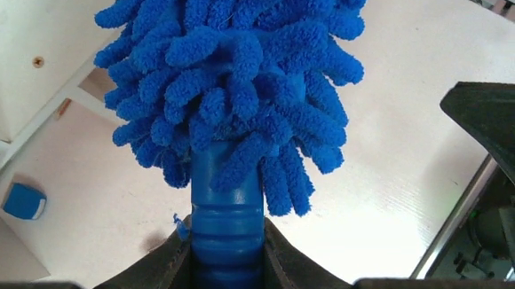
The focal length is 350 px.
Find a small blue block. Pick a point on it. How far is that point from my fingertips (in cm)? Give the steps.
Where the fingertips would meet: pixel (226, 223), depth ≈ 14.9 cm
Small blue block: pixel (24, 204), depth ≈ 47.1 cm
Ahead = object depth - fingertip depth = 47.1 - 14.9 = 32.2 cm
Right of the fingertips ≈ -28.0 cm
Down from the fingertips ≈ 1.3 cm
Straight-line distance = sqrt(ahead^2 + right^2 + down^2) = sqrt(32.2^2 + (-28.0)^2 + 1.3^2) = 42.7 cm
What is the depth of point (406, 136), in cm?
44.0
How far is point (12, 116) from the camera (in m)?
0.229
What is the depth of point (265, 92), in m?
0.097
